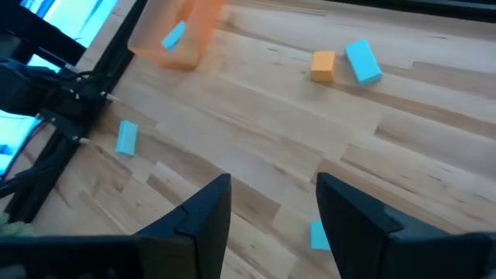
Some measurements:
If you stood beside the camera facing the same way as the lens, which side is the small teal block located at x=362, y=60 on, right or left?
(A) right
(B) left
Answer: (A) right
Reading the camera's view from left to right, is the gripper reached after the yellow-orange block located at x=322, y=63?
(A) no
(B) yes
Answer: (A) no
